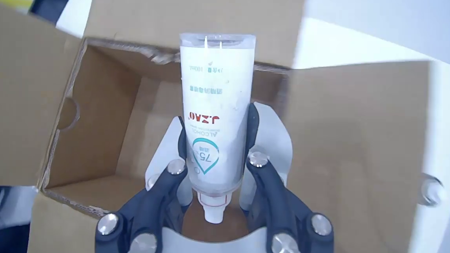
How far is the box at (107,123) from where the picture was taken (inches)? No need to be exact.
~14 in
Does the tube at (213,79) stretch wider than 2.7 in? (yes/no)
no
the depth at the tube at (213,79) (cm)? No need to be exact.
~9 cm
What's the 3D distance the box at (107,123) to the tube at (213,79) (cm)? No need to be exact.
~34 cm
